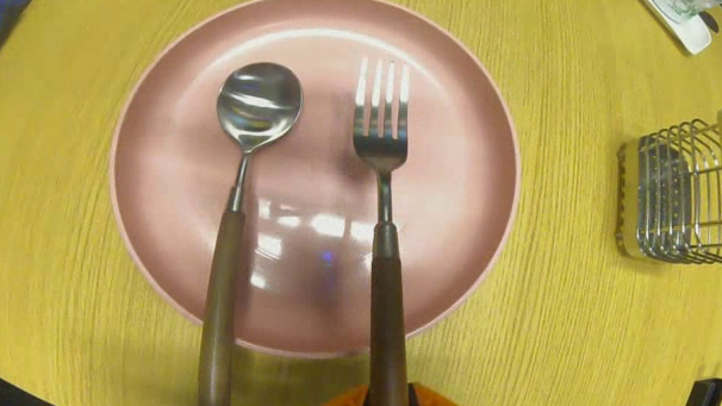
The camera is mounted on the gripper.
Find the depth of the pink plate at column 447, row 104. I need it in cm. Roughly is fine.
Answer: About 22 cm
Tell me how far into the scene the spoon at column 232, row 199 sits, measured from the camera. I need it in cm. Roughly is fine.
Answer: About 17 cm
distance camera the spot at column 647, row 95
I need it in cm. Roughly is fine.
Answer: About 28 cm
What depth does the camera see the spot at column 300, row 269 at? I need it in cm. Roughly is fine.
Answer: About 19 cm
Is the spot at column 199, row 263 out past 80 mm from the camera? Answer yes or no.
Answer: Yes
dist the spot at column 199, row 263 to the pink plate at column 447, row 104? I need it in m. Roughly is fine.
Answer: About 0.17 m
